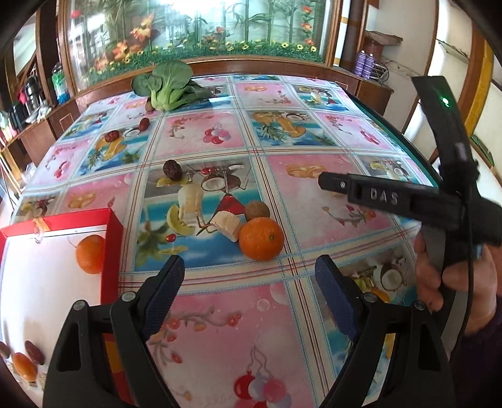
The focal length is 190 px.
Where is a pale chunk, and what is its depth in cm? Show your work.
Position in the image: (226, 225)
Edge pixels: (222, 234), (233, 213)
Apparent size = √((233 - 222)² + (234 - 213)²) = 24 px
True size ≈ 1.8 cm
Distance from the camera = focal length · true size / apparent size = 190 · 1.8 / 24 = 14.2 cm
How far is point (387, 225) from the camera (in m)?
0.18
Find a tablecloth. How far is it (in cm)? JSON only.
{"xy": [314, 126], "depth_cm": 30.2}
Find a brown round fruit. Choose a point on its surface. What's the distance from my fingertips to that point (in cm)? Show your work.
Where the fingertips would meet: pixel (248, 257), depth ≈ 13.1 cm
Brown round fruit: pixel (256, 210), depth ≈ 15.7 cm
Ahead = object depth - fingertip depth = 15.7 - 13.1 = 2.6 cm
Right of the fingertips ≈ 0.7 cm
Down from the fingertips ≈ -3.2 cm
Distance = √(ahead² + right² + down²) = √(2.6² + 0.7² + (-3.2)²) = 4.2 cm
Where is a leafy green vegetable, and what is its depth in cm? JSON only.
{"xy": [166, 86], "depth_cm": 28.1}
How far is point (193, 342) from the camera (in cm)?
10.7
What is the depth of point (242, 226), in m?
0.14
